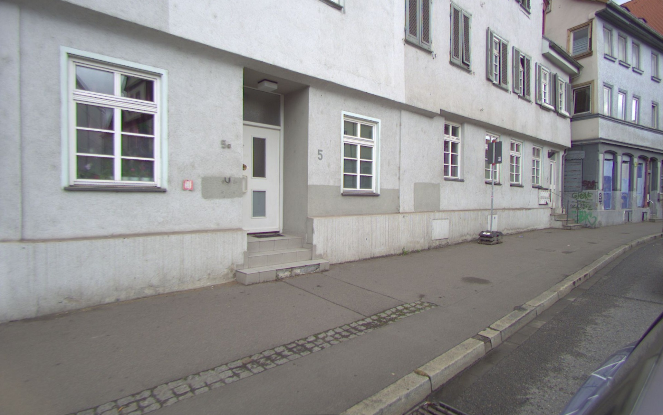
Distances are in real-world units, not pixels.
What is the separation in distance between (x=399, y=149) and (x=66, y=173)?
21.3 ft

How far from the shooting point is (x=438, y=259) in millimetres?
7426

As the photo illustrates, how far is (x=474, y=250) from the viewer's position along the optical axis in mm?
8699

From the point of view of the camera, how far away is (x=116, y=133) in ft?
15.3

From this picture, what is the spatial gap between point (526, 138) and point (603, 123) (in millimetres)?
5471

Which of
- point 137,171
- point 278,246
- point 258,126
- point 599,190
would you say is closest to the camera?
point 137,171

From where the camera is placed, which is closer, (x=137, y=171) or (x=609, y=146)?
(x=137, y=171)

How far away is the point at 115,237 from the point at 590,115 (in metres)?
19.1

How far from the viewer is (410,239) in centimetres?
834

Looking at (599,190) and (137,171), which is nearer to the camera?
(137,171)

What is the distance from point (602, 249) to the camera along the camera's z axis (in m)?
9.01

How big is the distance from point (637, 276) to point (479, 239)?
4.10m

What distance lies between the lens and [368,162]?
7814 mm

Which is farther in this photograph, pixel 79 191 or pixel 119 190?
pixel 119 190

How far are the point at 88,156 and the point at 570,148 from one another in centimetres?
1916

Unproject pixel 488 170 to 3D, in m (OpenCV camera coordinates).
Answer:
(5.26, -1.04, 11.21)

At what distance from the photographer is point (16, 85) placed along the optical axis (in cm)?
393

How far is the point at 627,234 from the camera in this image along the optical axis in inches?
493

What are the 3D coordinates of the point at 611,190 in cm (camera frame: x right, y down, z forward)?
(1360, -60, 1637)

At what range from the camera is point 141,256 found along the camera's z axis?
4654 millimetres

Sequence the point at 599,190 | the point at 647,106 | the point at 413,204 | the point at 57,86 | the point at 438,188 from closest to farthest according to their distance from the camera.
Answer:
the point at 57,86 → the point at 413,204 → the point at 438,188 → the point at 599,190 → the point at 647,106

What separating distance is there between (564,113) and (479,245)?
9.76 metres

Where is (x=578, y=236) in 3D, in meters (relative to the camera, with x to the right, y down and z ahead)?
(8.55, 1.07, 11.68)
